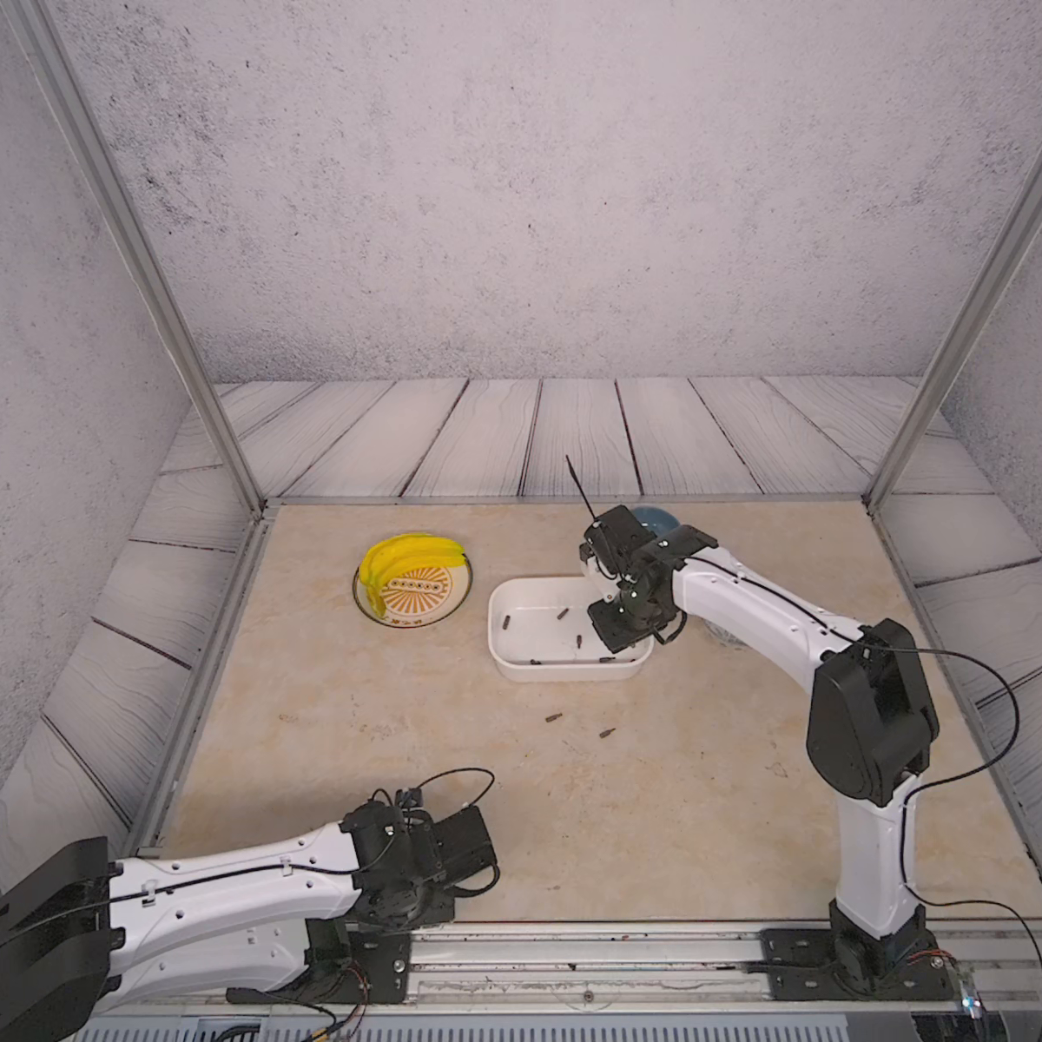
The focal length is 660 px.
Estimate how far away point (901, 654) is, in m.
0.53
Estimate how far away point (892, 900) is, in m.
0.61
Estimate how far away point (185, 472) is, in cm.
104.5
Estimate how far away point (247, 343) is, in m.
1.03
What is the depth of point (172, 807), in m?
0.89
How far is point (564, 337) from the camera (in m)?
1.02
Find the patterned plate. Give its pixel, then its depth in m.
(413, 598), 1.083 m
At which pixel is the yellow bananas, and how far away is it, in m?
(385, 558), 1.075 m
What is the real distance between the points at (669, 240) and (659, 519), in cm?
45.0
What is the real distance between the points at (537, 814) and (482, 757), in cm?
10.8
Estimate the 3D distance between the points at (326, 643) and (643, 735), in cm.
50.9
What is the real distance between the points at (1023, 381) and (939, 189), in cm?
28.2
